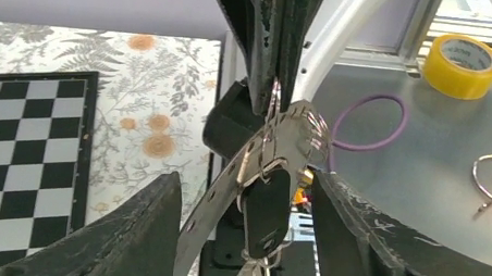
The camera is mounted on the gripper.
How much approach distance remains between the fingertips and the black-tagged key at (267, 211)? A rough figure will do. Around 1 cm
